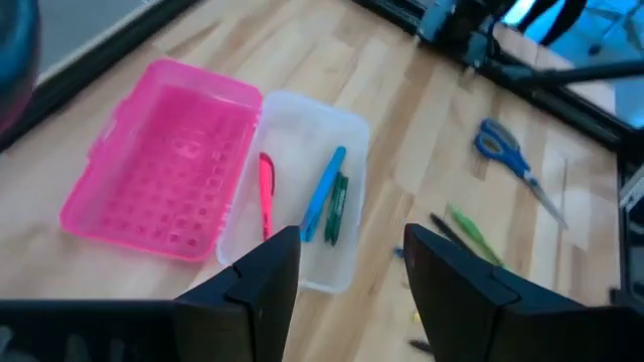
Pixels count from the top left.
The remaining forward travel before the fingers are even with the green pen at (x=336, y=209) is 24.8 cm.
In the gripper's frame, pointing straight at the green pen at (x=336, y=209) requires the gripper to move down.
